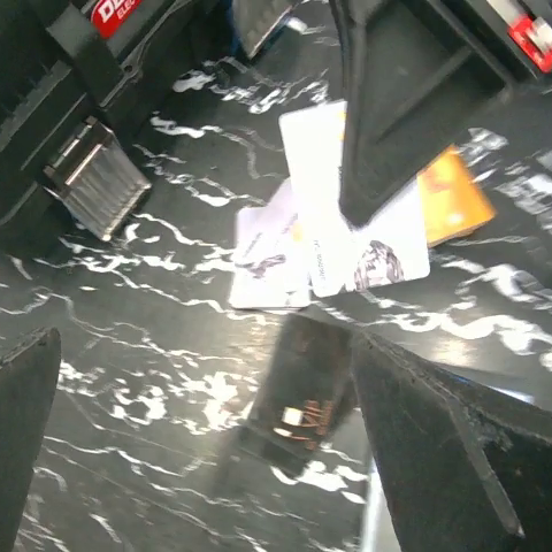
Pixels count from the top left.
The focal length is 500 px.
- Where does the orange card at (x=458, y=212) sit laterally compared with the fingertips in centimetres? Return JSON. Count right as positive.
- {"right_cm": 18.8}
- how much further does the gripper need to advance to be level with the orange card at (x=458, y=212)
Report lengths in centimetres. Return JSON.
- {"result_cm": 19.4}
